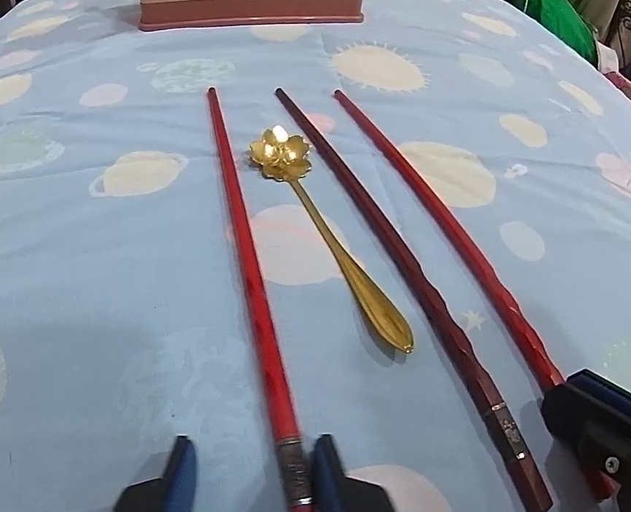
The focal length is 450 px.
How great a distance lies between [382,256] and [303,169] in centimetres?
5.6

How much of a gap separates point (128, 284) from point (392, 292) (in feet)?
0.322

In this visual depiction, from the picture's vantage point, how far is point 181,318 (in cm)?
14.8

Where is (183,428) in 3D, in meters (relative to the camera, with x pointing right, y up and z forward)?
(-0.039, -0.052, 0.123)

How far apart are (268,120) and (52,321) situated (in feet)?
0.488

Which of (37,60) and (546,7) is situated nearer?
(37,60)

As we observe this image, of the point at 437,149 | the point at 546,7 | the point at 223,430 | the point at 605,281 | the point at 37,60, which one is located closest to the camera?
the point at 223,430

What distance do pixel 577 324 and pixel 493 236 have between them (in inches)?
2.16

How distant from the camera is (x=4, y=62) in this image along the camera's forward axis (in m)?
0.280

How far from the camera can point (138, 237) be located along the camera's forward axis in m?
0.169

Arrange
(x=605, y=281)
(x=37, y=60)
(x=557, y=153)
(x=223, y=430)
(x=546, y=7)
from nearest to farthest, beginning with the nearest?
(x=223, y=430) → (x=605, y=281) → (x=557, y=153) → (x=37, y=60) → (x=546, y=7)

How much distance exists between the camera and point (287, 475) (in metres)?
0.117

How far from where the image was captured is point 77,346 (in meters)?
0.135

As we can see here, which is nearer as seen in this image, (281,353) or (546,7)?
(281,353)

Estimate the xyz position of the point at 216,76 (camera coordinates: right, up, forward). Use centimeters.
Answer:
(-5.7, 11.4, 25.9)

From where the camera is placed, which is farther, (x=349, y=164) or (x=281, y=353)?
(x=349, y=164)

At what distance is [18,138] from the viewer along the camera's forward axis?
0.209 metres

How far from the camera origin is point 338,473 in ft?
0.317

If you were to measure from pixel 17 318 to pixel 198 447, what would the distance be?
0.086 metres

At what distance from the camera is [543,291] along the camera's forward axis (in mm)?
179

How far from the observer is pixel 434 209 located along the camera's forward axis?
0.198 metres

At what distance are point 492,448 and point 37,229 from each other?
198mm

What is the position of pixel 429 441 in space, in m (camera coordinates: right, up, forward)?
(0.038, -0.057, 0.130)
